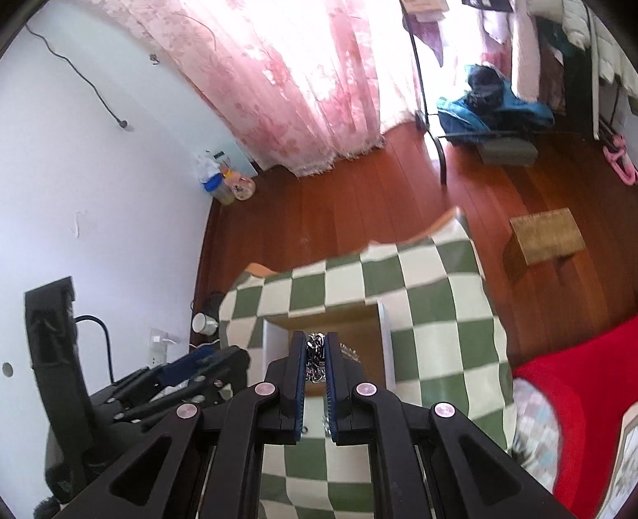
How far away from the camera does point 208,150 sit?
1.343 metres

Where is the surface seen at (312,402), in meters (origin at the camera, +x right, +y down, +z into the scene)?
(-0.010, 0.226, 0.359)

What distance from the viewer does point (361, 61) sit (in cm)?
79.5

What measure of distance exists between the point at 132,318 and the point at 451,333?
3.471ft

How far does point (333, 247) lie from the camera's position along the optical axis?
1.064 meters

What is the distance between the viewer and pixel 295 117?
1041 millimetres

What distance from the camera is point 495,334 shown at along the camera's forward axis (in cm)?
33.4

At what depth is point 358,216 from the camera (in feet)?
3.570

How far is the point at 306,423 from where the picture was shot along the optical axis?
0.346 metres

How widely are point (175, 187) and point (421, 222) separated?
1.228 metres

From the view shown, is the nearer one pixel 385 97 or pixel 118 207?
pixel 118 207

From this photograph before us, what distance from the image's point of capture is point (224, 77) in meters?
0.795

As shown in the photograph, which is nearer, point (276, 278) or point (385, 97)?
point (276, 278)

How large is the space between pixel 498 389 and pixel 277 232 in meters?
1.113

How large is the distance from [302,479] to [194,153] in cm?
162.5

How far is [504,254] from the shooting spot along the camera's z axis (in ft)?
2.398

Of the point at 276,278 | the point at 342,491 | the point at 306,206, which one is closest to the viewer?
the point at 342,491

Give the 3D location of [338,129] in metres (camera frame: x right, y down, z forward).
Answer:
(0.095, -0.615, 1.095)

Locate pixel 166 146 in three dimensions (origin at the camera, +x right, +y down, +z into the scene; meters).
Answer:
(-0.836, -0.640, 1.130)

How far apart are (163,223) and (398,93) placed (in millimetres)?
1384

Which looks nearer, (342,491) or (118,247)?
(342,491)

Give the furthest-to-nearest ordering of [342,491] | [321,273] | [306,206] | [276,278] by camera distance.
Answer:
[306,206]
[276,278]
[321,273]
[342,491]

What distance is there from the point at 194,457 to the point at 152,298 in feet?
3.659
